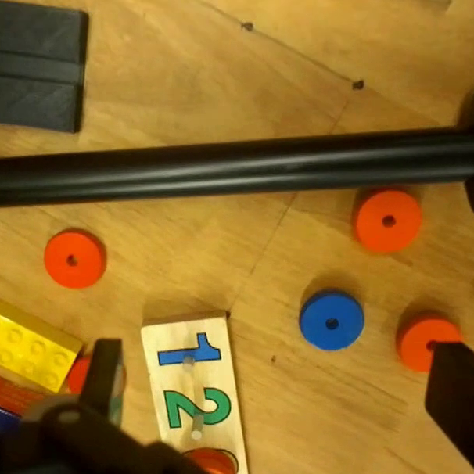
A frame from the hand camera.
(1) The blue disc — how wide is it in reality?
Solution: approx. 1.5 in
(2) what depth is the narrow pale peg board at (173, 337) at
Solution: approx. 14.0 in
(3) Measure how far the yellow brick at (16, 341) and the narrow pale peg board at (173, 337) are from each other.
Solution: approx. 3.8 in
